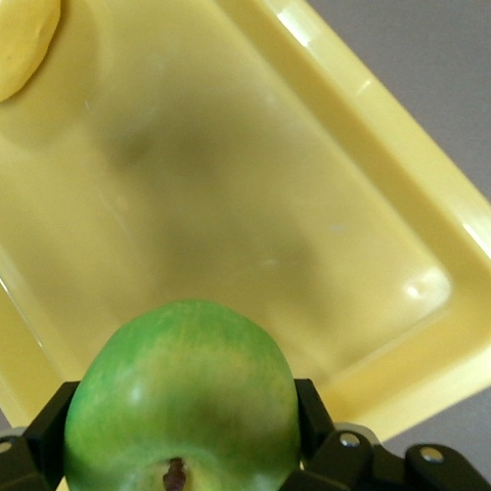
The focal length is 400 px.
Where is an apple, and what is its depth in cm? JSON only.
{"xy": [185, 403], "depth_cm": 11.5}
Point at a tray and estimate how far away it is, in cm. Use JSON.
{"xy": [206, 148], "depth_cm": 20.7}
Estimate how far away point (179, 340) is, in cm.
12.7
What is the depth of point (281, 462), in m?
0.121
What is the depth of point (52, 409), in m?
0.129
